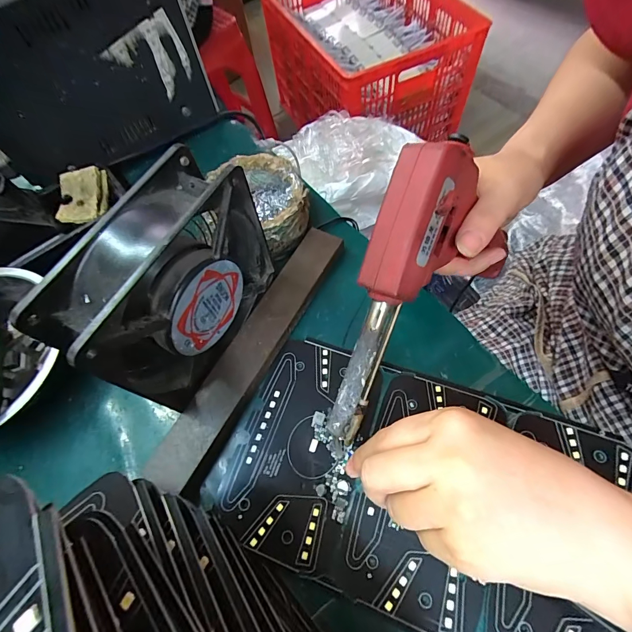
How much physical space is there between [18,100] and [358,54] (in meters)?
1.183

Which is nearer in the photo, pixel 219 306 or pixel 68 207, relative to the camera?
pixel 219 306

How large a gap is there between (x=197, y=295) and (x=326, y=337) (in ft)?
0.339

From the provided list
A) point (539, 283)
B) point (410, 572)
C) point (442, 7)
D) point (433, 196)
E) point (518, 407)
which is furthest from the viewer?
point (442, 7)

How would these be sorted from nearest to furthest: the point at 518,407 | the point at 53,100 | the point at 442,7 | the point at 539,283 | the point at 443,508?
the point at 443,508
the point at 518,407
the point at 53,100
the point at 539,283
the point at 442,7

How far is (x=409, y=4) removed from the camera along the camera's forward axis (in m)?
1.244

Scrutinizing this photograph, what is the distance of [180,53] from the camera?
0.306m

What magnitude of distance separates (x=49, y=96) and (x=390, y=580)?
41.1 centimetres

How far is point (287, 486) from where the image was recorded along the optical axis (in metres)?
0.217

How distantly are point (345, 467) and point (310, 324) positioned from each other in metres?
0.101

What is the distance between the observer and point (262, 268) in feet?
0.838

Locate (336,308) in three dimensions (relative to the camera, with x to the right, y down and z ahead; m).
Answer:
(0.016, -0.005, 0.270)

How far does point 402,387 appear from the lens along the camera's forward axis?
239mm

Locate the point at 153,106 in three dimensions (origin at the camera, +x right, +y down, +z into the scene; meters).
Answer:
(-0.150, -0.192, 0.324)

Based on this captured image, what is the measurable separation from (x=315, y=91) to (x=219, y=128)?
0.967 meters

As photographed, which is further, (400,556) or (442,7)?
(442,7)

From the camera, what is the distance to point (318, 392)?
24.1cm

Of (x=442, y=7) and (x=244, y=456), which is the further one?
(x=442, y=7)

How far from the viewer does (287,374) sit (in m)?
0.248

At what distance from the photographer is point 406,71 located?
1014 millimetres

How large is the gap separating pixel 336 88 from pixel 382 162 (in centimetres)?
55.1

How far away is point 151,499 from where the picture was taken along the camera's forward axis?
0.439 feet

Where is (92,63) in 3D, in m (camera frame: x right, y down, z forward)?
(-0.175, -0.197, 0.276)
